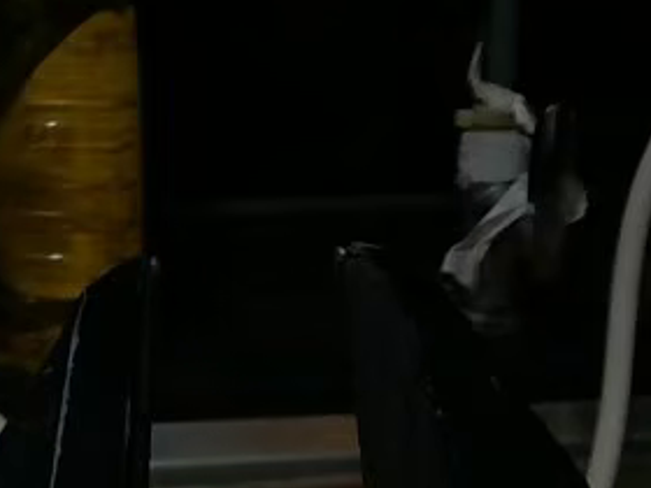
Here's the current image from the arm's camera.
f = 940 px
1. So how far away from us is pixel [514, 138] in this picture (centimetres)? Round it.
44 centimetres
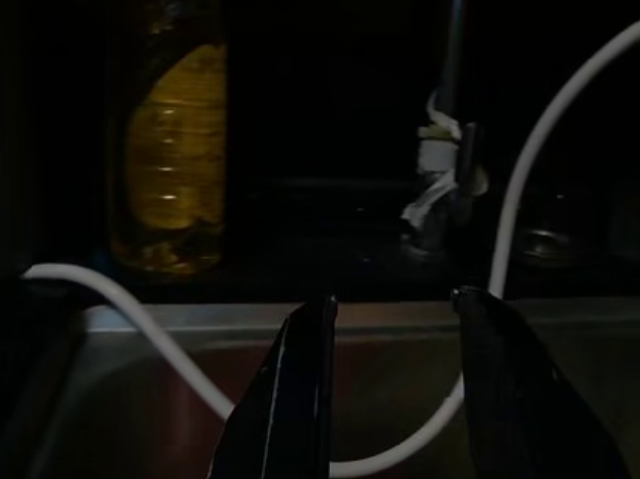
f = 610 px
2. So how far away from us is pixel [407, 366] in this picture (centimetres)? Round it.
46 centimetres
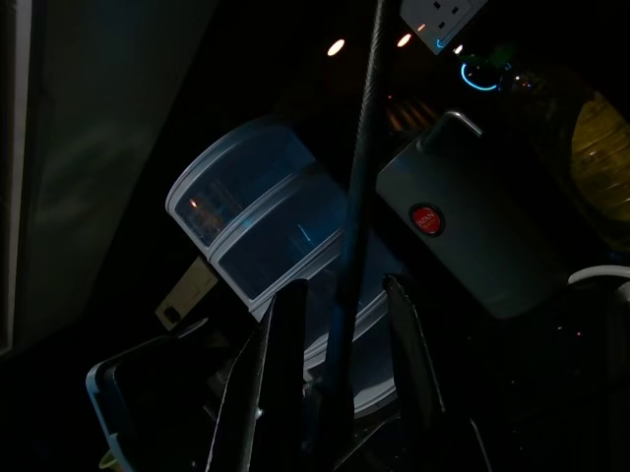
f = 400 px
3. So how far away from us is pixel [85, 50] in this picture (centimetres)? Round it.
51 centimetres
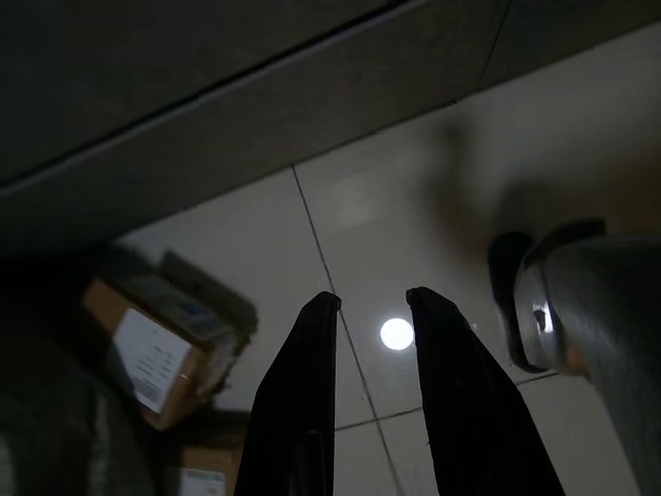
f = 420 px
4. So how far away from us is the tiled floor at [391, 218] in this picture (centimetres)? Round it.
67 centimetres
